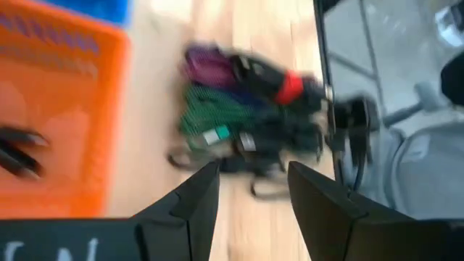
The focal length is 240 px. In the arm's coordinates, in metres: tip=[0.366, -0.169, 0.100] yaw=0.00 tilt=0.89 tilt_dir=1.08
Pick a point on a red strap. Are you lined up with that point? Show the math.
Red strap: pixel (291, 91)
Where the gripper would land, going straight down: (182, 199)
Offset right in the picture ≈ 0.076 m
Offset up in the picture ≈ 0.097 m
Picture right, in the arm's axes = (cos(yaw), sin(yaw)) = (cos(0.00), sin(0.00)) = (1.000, 0.000)
Picture up, in the arm's axes = (-sin(yaw), cos(yaw)) = (0.000, 1.000)
Move = offset right * picture right + offset up * picture up = 0.076 * (1.000, 0.000) + 0.097 * (0.000, 1.000) = (0.076, 0.097) m
New position = tip + move = (0.366, -0.169) + (0.076, 0.097) = (0.442, -0.072) m
Distance to move = sqrt(0.076^2 + 0.097^2) = 0.123 m
Lined up (within 0.02 m)? 0.123 >= 0.02, so no
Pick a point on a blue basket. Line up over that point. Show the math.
Blue basket: pixel (109, 10)
Where the gripper would land, going straight down: (182, 199)
Offset right in the picture ≈ -0.080 m
Offset up in the picture ≈ 0.102 m
Picture right, in the arm's axes = (cos(yaw), sin(yaw)) = (cos(0.00), sin(0.00)) = (1.000, 0.000)
Picture up, in the arm's axes = (-sin(yaw), cos(yaw)) = (0.000, 1.000)
Move = offset right * picture right + offset up * picture up = -0.080 * (1.000, 0.000) + 0.102 * (0.000, 1.000) = (-0.080, 0.102) m
New position = tip + move = (0.366, -0.169) + (-0.080, 0.102) = (0.286, -0.067) m
Distance to move = sqrt((-0.080)^2 + 0.102^2) = 0.130 m
Already lined up (within 0.02 m)? 0.130 >= 0.02, so no
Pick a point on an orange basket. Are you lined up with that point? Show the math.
Orange basket: pixel (63, 50)
Where the gripper would land, going straight down: (182, 199)
Offset right in the picture ≈ -0.101 m
Offset up in the picture ≈ 0.083 m
Picture right, in the arm's axes = (cos(yaw), sin(yaw)) = (cos(0.00), sin(0.00)) = (1.000, 0.000)
Picture up, in the arm's axes = (-sin(yaw), cos(yaw)) = (0.000, 1.000)
Move = offset right * picture right + offset up * picture up = -0.101 * (1.000, 0.000) + 0.083 * (0.000, 1.000) = (-0.101, 0.083) m
New position = tip + move = (0.366, -0.169) + (-0.101, 0.083) = (0.265, -0.086) m
Distance to move = sqrt((-0.101)^2 + 0.083^2) = 0.131 m
Lined up (within 0.02 m)? 0.131 >= 0.02, so no
